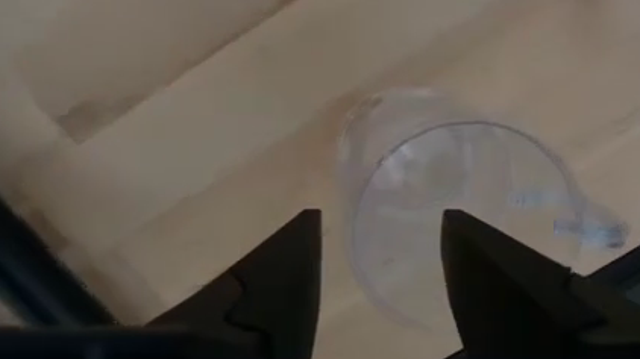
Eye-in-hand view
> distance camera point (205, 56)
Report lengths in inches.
8.2
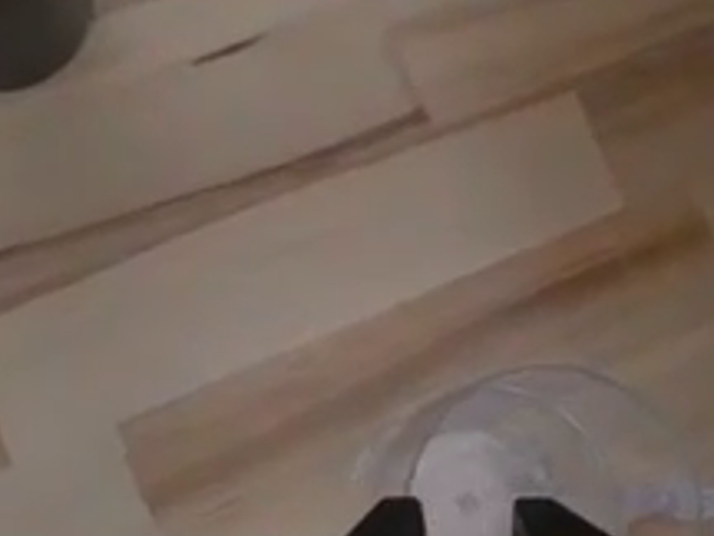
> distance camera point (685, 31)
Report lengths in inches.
14.4
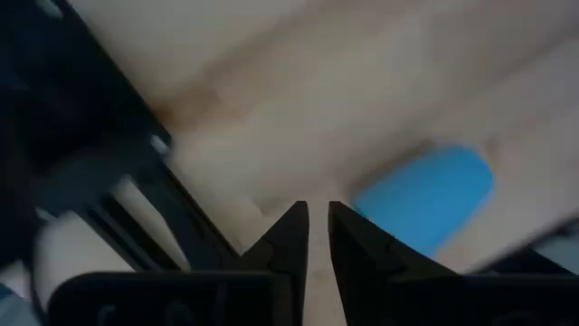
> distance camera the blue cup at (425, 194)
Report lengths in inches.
9.5
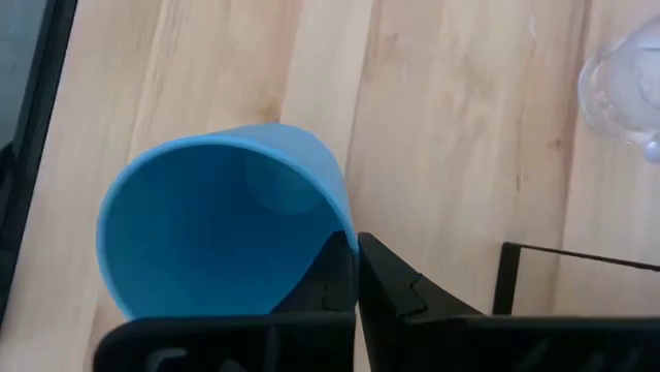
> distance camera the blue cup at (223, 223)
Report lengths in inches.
5.9
